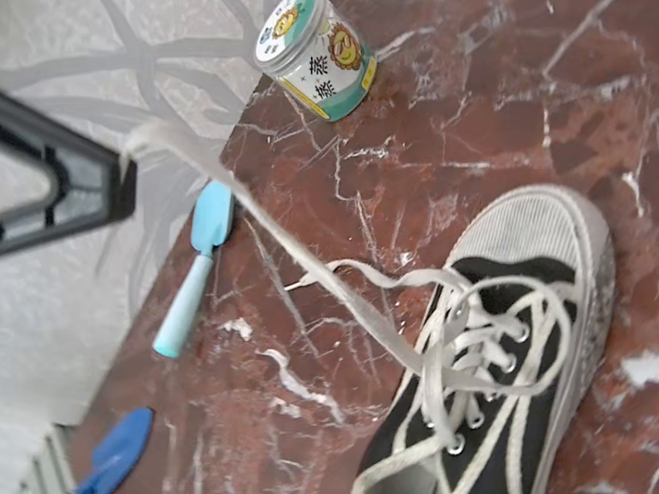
### Is the sneaker at (x=503, y=355) neither left of the centre nor in the exact middle of the photo?
yes

### If we keep only the pixel columns to the left of the labelled can at (x=314, y=54)'s center, is the sneaker at (x=503, y=355)'s center kept?
no

